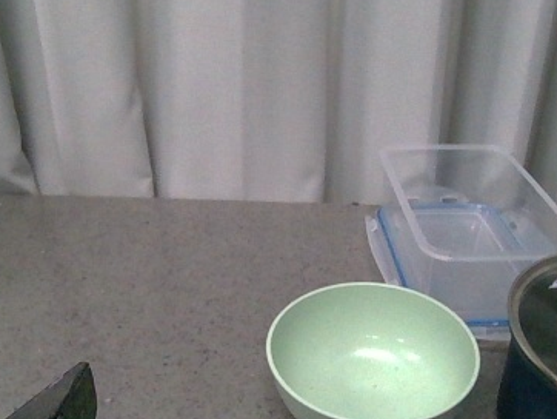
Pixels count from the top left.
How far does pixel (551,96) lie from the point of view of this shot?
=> 66.8 centimeters.
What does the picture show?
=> A pale green bowl sits on a speckled grey surface near a clear plastic container and a dark pot, with a light curtain behind.
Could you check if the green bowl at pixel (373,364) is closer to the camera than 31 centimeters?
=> No.
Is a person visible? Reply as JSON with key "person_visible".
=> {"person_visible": false}
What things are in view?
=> green bowl, clear plastic container, dark pot, curtain
